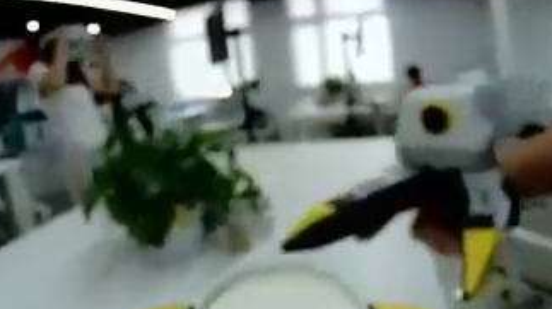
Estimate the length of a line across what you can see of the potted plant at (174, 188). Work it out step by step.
Physical size ≈ 22.0 cm
Endpoints: (173, 230), (176, 131)
Size in pixels = √((176 - 173)² + (230 - 131)²) = 99 px
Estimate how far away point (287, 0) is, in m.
5.531
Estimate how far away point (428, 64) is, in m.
5.069
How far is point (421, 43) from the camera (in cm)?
504.0
